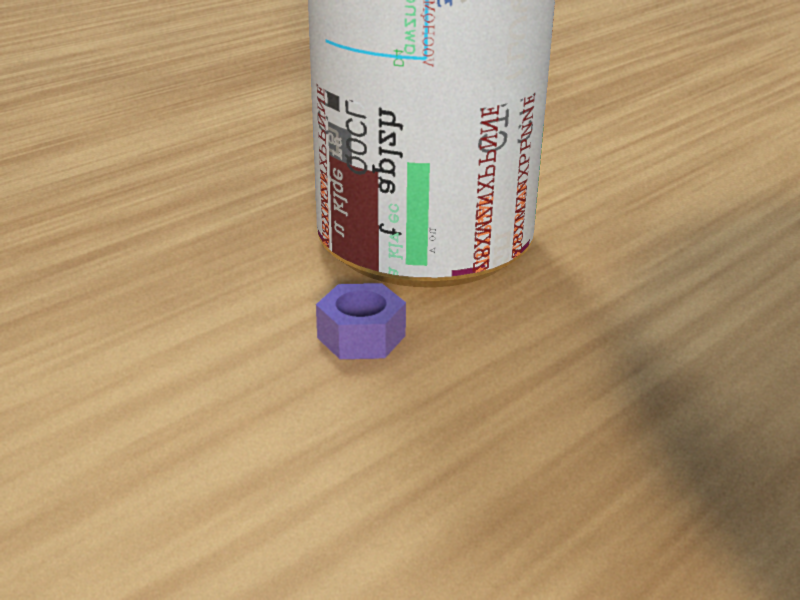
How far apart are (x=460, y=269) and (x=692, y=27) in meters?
0.251

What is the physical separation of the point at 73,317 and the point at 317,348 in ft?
0.179

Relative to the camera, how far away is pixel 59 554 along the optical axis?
14.8cm

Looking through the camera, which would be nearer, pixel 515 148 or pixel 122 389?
pixel 122 389

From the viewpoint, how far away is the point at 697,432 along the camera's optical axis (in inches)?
6.91

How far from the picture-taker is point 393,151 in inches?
7.84

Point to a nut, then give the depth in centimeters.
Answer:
(361, 331), 19.1 centimeters

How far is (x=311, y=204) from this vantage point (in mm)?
257

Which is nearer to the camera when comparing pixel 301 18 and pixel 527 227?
pixel 527 227

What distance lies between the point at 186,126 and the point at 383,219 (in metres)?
0.122

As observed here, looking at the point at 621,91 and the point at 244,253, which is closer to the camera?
the point at 244,253

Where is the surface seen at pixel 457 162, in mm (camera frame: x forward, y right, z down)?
(200, 12, -29)

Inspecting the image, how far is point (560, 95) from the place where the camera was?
1.094 feet

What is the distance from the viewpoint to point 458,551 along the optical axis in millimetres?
150

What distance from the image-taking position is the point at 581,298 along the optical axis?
216 mm

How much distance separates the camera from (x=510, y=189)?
0.210m

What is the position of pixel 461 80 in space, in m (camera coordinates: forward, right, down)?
(0.191, 0.012, -0.044)

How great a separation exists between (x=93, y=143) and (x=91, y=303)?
0.317 ft
